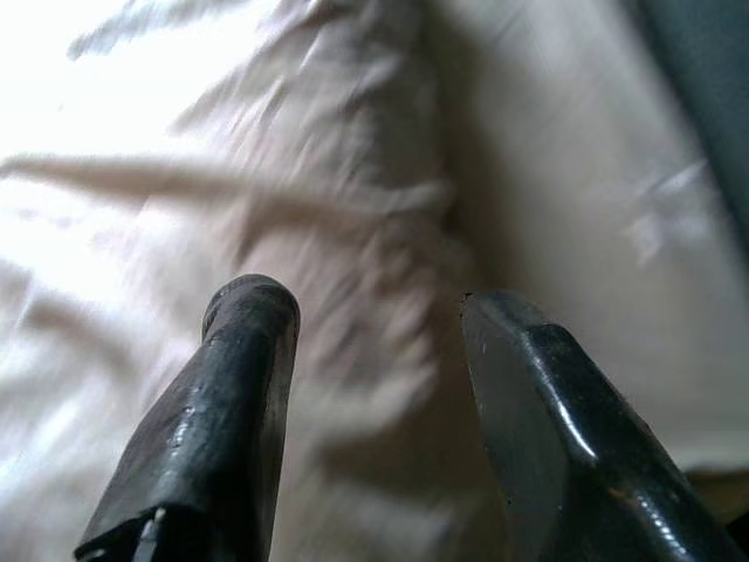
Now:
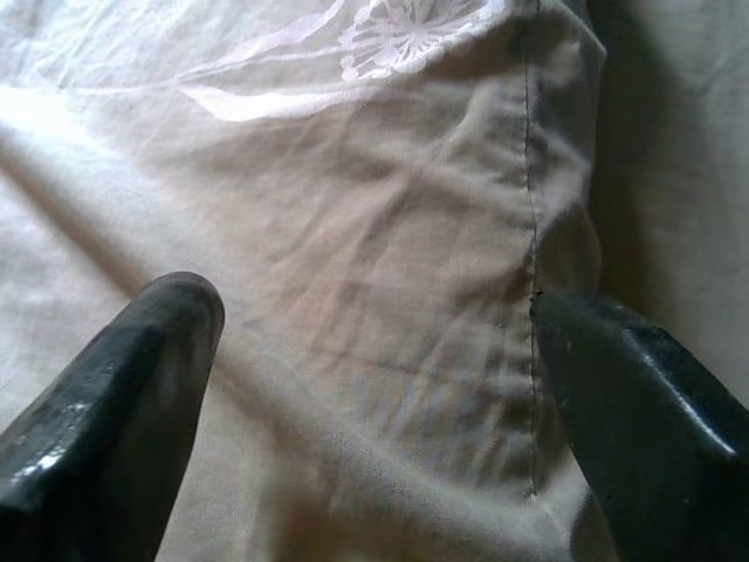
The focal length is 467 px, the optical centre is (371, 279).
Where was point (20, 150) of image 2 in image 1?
[83, 161]
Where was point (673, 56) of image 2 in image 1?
[489, 19]
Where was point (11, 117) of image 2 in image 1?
[75, 149]
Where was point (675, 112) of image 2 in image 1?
[499, 48]
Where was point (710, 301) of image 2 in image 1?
[548, 143]
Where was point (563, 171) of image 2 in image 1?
[386, 58]
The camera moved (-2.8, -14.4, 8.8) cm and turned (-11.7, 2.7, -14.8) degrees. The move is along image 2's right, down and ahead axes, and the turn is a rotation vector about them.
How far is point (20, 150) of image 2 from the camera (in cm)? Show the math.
Same point in image 1: (83, 161)
Lens distortion: small
Without the rotation = (83, 161) rotated by (11.7, -2.7, 14.8) degrees = (80, -37)
Shift in y = -37 - 150 = -187 px
Pixels from centre = -37 - 279 = -316 px
Depth = (focal length * move down - pixels from centre * move ahead) / shift = (467 * (-14.4) - (-316) * 8.8) / (-187) = (-6724.8 - (-2780.8)) / (-187) = -3944 / (-187) = 21.1 cm
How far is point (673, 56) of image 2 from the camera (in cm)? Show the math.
Same point in image 1: (489, 19)
Lens distortion: small
Without the rotation = (489, 19) rotated by (11.7, -2.7, 14.8) degrees = (564, -73)
Shift in y = -73 - 56 = -129 px
Pixels from centre = -73 - 279 = -352 px
Depth = (focal length * move down - pixels from centre * move ahead) / shift = (467 * (-14.4) - (-352) * 8.8) / (-129) = (-6724.8 - (-3097.6)) / (-129) = -3627.2 / (-129) = 28.1 cm
